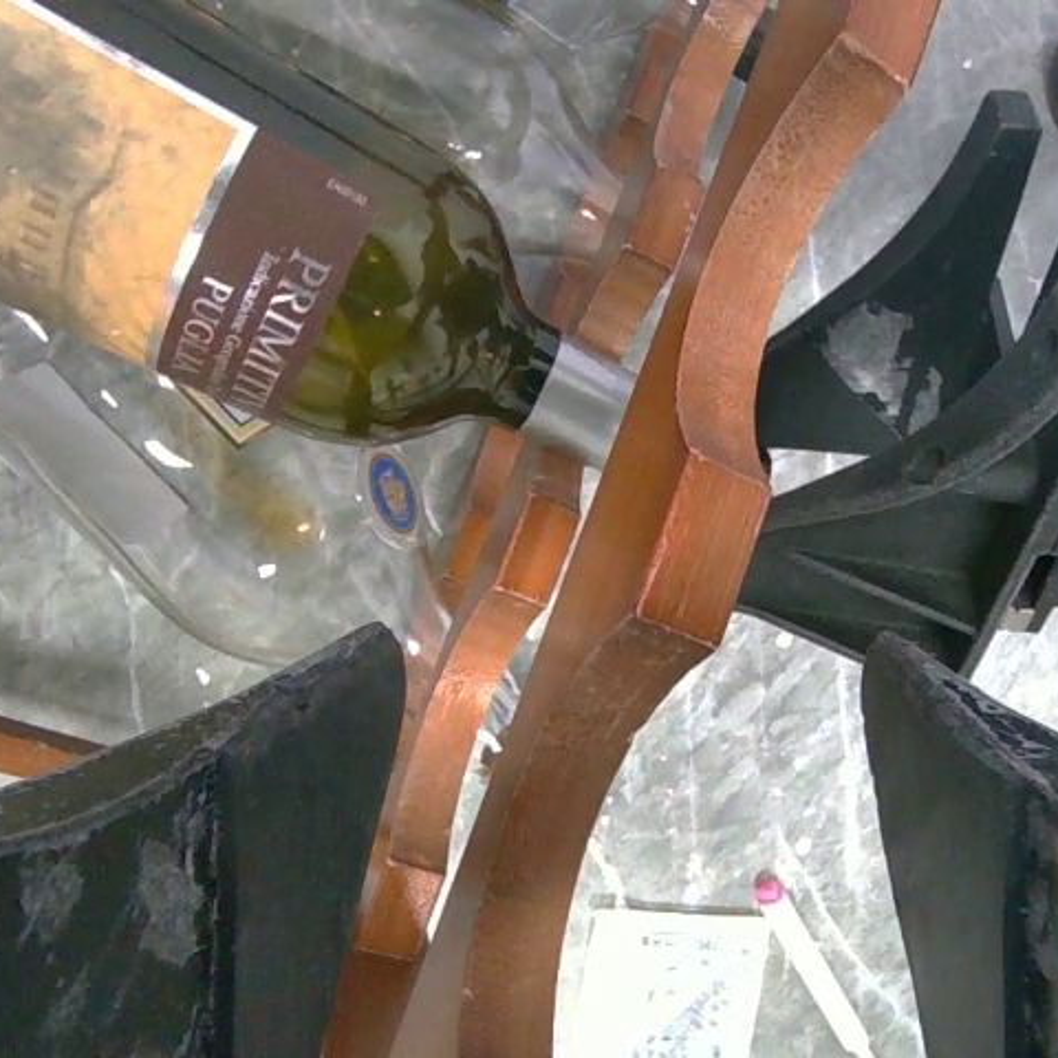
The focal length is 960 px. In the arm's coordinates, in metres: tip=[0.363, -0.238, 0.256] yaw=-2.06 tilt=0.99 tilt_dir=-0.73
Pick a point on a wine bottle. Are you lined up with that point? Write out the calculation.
Wine bottle: pixel (71, 148)
Where the gripper would land if lowered straight down: (630, 646)
Offset right in the image ≈ -0.086 m
Offset up in the image ≈ 0.078 m
Image right, in the arm's axes = (cos(yaw), sin(yaw)) = (cos(-2.06), sin(-2.06)) = (-0.470, -0.883)
Image up, in the arm's axes = (-sin(yaw), cos(yaw)) = (0.883, -0.470)
Move = offset right × image right + offset up × image up = -0.086 × (-0.470, -0.883) + 0.078 × (0.883, -0.470) = (0.109, 0.039) m
Target = tip + move = (0.363, -0.238) + (0.109, 0.039) = (0.472, -0.199) m
Distance to move = √(0.109² + 0.039²) = 0.116 m
Lined up (within 0.02 m)? 0.116 ≥ 0.02, so no
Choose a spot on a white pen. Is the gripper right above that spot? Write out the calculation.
White pen: pixel (772, 898)
Where the gripper would land if lowered straight down: (630, 646)
Offset right in the image ≈ 0.146 m
Offset up in the image ≈ -0.127 m
Image right, in the arm's axes = (cos(yaw), sin(yaw)) = (cos(-2.06), sin(-2.06)) = (-0.470, -0.883)
Image up, in the arm's axes = (-sin(yaw), cos(yaw)) = (0.883, -0.470)
Move = offset right × image right + offset up × image up = 0.146 × (-0.470, -0.883) + (-0.127) × (0.883, -0.470) = (-0.181, -0.069) m
Target = tip + move = (0.363, -0.238) + (-0.181, -0.069) = (0.182, -0.307) m
Distance to move = √((-0.181)² + (-0.069)²) = 0.194 m
Lined up (within 0.02 m)? 0.194 ≥ 0.02, so no
